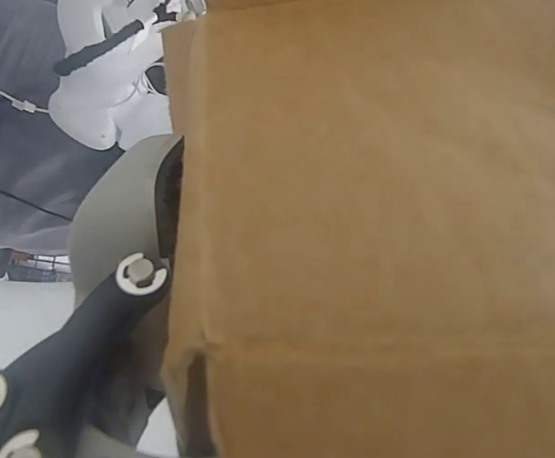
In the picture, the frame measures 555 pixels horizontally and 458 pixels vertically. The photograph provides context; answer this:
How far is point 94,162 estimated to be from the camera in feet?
2.167

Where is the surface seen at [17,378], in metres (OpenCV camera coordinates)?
(-0.041, 0.024, 0.067)

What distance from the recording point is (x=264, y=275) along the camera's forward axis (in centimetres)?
6.4

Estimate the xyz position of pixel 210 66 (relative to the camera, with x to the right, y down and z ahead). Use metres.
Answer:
(-0.014, -0.034, 0.089)

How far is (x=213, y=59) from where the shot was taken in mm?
90

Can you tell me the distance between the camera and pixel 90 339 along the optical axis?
0.074 metres

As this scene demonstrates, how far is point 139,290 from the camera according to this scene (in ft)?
0.264

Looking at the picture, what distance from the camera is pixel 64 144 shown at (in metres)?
0.638

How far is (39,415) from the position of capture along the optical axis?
0.062 metres

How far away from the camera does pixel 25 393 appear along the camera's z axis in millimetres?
65

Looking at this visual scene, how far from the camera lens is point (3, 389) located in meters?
0.064

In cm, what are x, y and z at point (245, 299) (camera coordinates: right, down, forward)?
(-0.4, 1.0, 6.2)

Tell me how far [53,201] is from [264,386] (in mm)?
687
